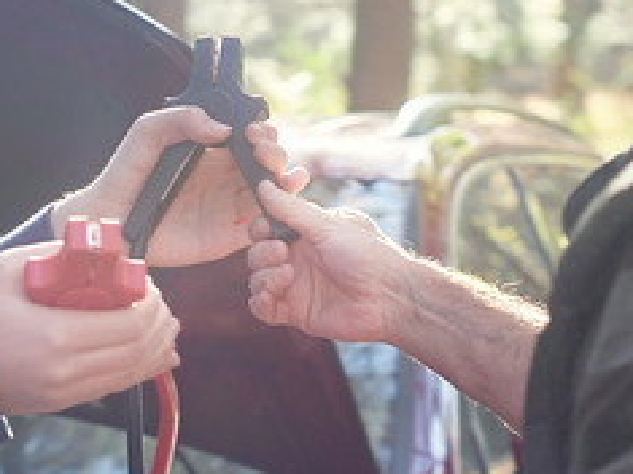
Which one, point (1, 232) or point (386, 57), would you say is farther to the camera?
point (386, 57)

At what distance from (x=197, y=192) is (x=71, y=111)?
36 centimetres

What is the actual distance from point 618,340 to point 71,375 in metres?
0.53

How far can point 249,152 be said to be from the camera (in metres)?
2.50

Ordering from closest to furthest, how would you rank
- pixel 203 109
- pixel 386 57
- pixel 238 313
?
1. pixel 203 109
2. pixel 238 313
3. pixel 386 57

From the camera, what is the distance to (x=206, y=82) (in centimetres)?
255

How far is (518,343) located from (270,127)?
1.50 feet

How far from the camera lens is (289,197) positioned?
260 centimetres

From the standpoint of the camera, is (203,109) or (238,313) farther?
(238,313)

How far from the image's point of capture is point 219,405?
351cm

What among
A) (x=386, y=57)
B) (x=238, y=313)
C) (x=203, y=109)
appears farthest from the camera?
(x=386, y=57)

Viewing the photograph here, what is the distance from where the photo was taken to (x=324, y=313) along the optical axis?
275cm

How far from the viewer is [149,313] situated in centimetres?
184

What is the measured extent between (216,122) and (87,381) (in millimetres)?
789

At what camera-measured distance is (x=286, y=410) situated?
136 inches

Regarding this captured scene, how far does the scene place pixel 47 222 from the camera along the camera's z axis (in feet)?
8.18

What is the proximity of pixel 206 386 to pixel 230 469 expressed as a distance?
0.45m

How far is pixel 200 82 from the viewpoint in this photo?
255 centimetres

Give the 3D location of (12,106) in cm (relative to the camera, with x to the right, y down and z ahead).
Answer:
(-51, -22, 297)

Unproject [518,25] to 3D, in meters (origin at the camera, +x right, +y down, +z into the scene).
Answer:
(2.93, -3.10, 26.47)

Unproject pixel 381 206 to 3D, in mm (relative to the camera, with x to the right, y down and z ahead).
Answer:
(144, -71, 4085)

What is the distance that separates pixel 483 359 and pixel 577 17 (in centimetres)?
2048
